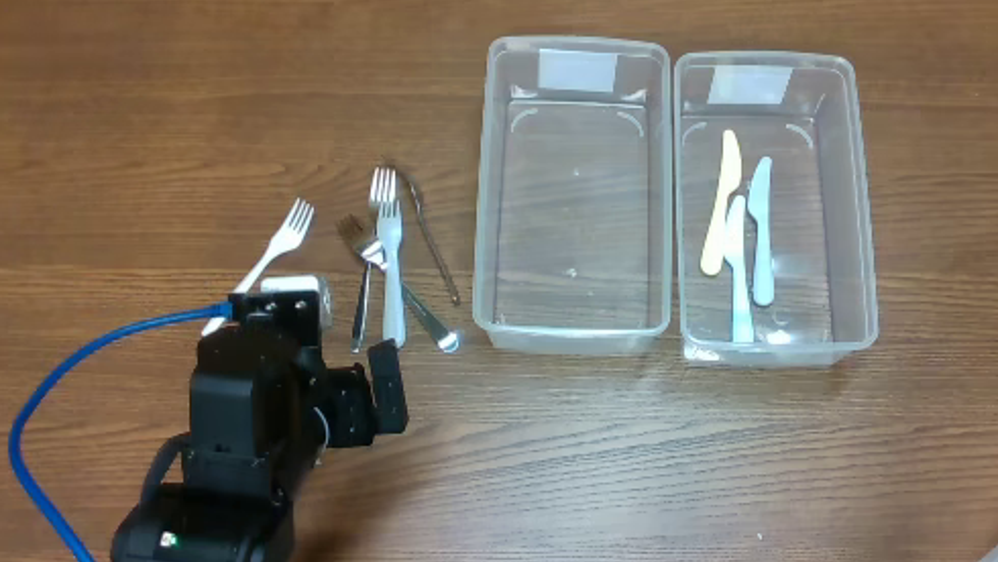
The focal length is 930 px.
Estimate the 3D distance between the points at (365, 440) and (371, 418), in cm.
1.7
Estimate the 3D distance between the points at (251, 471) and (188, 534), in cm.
5.1
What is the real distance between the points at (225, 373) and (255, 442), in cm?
4.6
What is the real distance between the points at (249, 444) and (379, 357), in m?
0.157
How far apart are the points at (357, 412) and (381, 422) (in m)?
0.031
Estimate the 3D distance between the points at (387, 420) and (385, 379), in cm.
3.4
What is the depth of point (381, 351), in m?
0.678
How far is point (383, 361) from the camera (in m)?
0.681
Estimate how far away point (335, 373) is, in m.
0.656
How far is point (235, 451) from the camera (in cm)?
53.7
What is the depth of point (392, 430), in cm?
69.7
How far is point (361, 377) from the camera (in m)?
0.660
